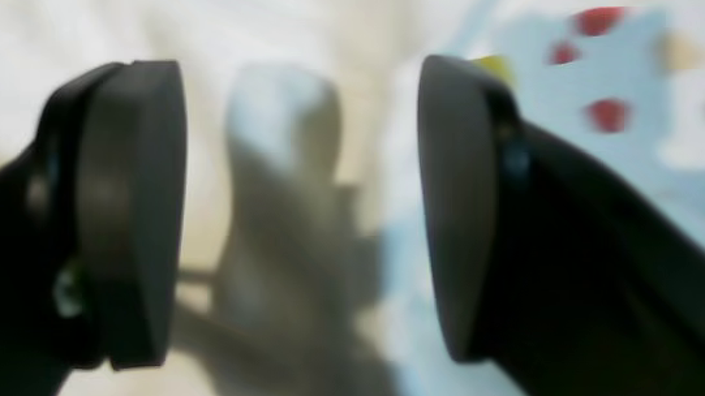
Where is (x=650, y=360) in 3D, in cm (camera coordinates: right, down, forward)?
(2.7, 1.4, 6.8)

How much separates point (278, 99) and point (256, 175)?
20 millimetres

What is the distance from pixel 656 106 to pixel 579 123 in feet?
0.06

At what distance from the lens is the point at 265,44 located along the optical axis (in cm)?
18.3

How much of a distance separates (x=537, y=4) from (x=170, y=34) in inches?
3.77

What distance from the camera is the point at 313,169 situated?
182 mm

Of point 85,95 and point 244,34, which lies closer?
point 85,95

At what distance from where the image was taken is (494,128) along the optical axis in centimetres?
8.6

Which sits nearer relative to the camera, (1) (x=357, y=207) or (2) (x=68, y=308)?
(2) (x=68, y=308)

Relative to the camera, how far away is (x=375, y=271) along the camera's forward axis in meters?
0.18

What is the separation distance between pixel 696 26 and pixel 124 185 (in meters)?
0.15

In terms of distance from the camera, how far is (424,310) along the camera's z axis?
0.588 feet

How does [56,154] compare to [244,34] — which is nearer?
[56,154]

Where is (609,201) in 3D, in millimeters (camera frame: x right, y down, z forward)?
(27, 0, 80)

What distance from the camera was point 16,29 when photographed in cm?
19.3

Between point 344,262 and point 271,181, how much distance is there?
0.03m

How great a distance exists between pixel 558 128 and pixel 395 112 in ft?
0.13

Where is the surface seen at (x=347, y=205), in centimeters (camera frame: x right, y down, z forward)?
(-0.2, 0.1, 18.1)

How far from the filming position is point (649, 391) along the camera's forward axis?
69 mm

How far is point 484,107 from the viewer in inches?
3.51

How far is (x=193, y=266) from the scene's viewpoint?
185 mm
